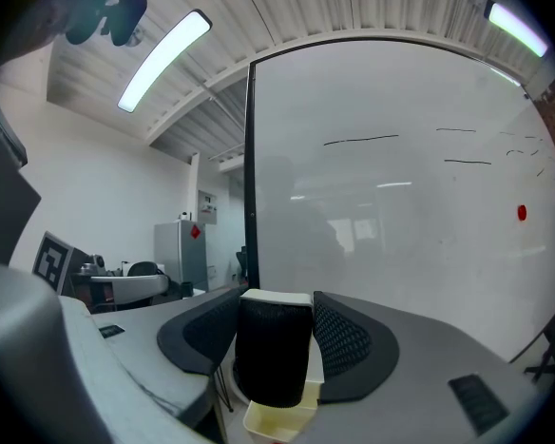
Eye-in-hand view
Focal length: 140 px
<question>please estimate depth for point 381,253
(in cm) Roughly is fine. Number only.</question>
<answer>17</answer>
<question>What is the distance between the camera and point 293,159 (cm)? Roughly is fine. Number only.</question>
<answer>22</answer>
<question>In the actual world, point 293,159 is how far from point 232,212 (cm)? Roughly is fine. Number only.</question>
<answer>358</answer>
